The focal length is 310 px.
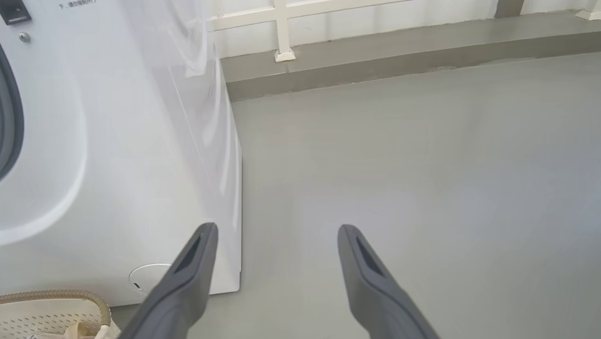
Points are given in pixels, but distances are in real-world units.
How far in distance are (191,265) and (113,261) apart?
1.298 feet

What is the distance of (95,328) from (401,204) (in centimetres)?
56.5

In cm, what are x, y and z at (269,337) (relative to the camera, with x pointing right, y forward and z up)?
(-4.6, 44.0, -24.9)

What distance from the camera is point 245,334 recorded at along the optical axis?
1.459 ft

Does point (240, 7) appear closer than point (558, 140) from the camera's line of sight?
No

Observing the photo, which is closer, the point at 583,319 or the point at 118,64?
the point at 118,64

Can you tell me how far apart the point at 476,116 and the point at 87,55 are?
0.887 meters

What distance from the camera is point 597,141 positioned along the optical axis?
732mm

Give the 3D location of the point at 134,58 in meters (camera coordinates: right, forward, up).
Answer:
(-0.130, 0.230, 0.087)

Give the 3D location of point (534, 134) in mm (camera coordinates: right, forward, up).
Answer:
(547, 768, 81)

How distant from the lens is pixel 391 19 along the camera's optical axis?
1.190m

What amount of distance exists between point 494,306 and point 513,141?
45.0 centimetres

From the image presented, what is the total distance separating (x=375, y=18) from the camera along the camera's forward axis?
1181mm

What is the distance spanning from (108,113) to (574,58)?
1.364 meters

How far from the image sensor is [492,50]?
108.1 cm

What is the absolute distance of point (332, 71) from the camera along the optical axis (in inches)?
42.06

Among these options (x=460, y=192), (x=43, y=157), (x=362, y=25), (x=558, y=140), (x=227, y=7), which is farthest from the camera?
(x=362, y=25)

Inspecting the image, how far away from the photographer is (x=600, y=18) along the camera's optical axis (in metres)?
1.097

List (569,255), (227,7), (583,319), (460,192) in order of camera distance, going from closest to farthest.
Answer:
(583,319), (569,255), (460,192), (227,7)

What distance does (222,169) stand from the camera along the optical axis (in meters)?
0.472

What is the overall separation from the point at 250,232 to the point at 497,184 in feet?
1.656

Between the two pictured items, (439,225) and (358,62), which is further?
(358,62)

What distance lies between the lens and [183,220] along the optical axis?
13.86 inches
